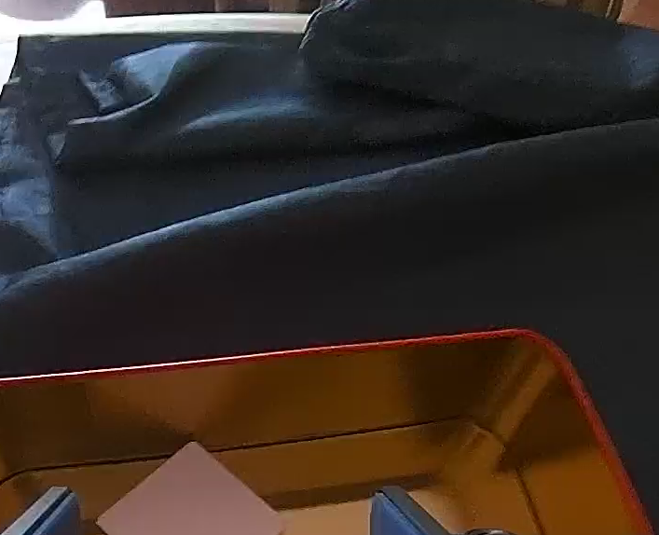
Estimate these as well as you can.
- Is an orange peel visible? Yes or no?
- No.
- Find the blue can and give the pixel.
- Not in this picture.
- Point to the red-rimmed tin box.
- (590, 427)
